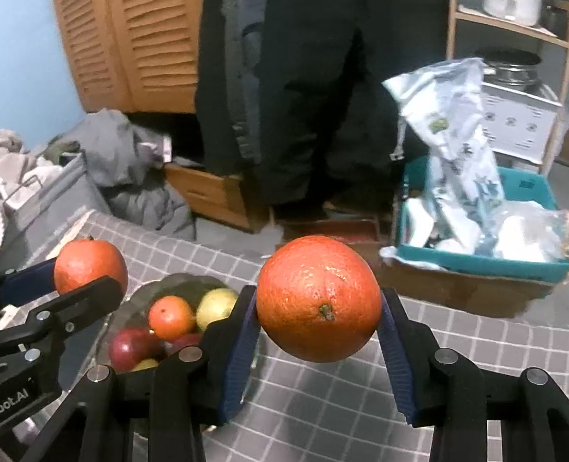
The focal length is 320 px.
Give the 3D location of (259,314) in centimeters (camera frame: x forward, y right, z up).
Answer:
(10.6, -0.9, -2.9)

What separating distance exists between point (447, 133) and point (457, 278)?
10.07 inches

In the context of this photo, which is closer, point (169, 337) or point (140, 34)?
point (169, 337)

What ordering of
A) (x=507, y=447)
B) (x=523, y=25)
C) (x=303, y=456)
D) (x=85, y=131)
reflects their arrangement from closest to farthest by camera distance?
1. (x=507, y=447)
2. (x=303, y=456)
3. (x=523, y=25)
4. (x=85, y=131)

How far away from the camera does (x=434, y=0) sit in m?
0.54

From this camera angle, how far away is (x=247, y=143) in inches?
26.24

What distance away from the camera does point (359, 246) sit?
0.77 m

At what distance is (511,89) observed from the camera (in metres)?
0.50

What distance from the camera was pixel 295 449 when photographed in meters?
0.29

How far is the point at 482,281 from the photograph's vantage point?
49.0 centimetres

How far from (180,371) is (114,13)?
39.28 inches

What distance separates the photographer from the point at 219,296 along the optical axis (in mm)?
364

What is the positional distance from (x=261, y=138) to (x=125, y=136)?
1.619 feet

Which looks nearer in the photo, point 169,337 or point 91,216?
point 169,337

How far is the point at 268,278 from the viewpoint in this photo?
0.344 feet

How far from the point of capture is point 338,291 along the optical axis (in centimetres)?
9.3

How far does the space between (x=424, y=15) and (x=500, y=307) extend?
2.092 feet

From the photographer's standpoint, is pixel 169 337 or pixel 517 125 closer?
pixel 169 337

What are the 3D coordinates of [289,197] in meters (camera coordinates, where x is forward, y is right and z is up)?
(0.661, 0.009, 0.070)

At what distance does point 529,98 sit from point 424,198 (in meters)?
0.34

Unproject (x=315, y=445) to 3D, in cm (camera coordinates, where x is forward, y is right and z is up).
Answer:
(29.0, 2.8, -23.7)

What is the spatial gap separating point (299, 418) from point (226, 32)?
2.080 ft

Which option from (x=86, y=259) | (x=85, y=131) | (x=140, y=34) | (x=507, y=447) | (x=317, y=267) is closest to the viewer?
(x=507, y=447)
